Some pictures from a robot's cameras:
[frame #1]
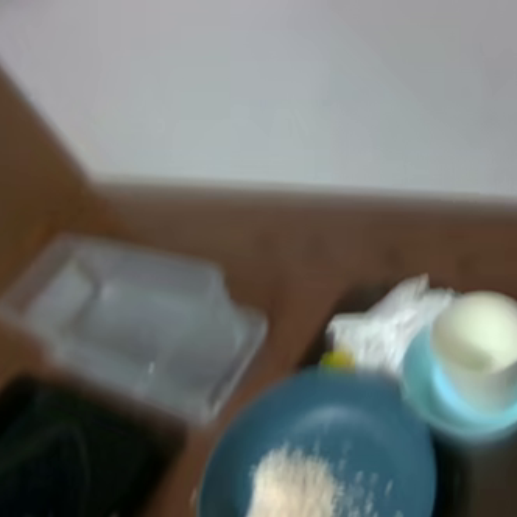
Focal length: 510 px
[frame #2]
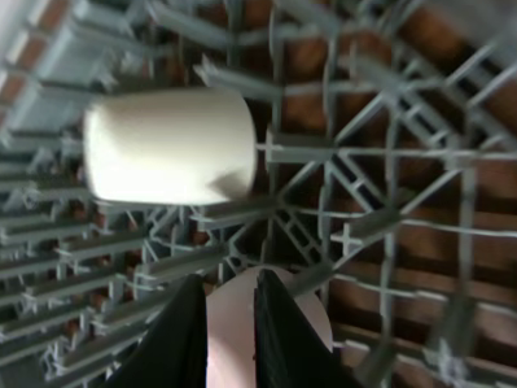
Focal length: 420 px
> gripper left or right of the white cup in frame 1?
left
